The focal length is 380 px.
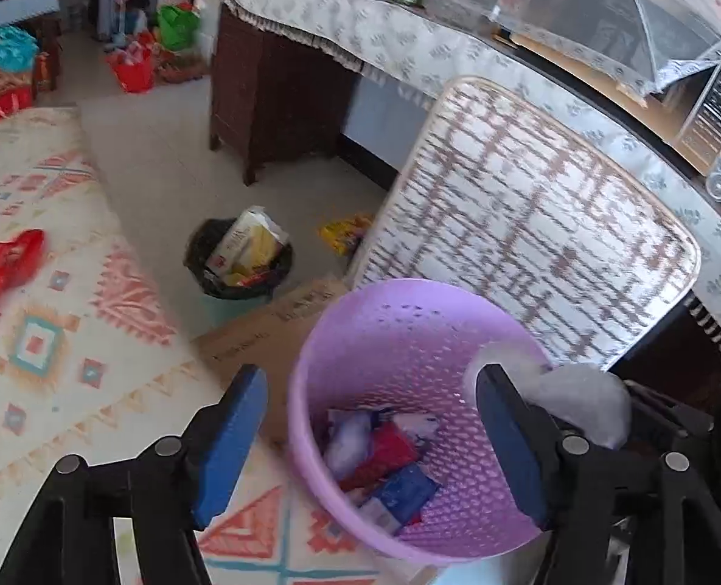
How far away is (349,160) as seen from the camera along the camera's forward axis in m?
1.763

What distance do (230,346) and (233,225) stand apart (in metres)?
0.505

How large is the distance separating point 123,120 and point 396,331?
214.2 centimetres

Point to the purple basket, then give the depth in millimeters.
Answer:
[350,354], 323 millimeters

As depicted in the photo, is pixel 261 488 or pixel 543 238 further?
pixel 543 238

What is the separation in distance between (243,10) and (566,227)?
4.173 ft

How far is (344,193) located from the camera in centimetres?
163.0

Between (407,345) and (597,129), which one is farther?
(597,129)

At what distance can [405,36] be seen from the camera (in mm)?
702

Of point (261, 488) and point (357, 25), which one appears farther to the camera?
point (357, 25)

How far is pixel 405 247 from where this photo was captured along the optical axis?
563mm

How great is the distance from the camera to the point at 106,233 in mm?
263

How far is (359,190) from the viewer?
1.669 m

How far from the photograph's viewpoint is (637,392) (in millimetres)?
185

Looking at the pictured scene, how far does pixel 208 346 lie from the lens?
478mm

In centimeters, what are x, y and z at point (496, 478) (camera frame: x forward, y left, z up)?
(29.4, -12.1, -17.1)

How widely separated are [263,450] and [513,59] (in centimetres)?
75.2

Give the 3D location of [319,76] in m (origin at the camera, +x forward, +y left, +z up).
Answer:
(1.314, 0.173, 0.862)
